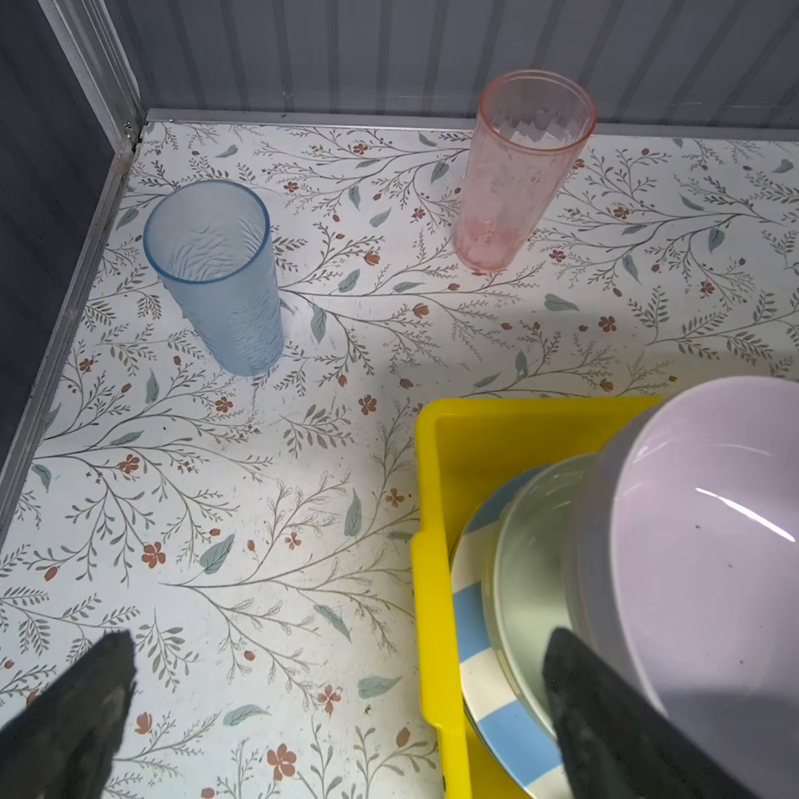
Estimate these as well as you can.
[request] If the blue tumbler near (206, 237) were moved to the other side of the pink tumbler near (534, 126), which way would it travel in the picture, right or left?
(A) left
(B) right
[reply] B
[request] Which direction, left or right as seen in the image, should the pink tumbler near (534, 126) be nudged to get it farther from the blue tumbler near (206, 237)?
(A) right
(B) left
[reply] A
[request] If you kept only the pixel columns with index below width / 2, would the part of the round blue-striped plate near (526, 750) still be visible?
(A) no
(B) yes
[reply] A
